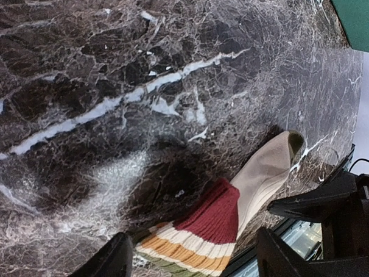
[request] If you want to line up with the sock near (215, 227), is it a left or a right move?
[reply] right
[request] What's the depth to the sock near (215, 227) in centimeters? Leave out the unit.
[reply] 12.8
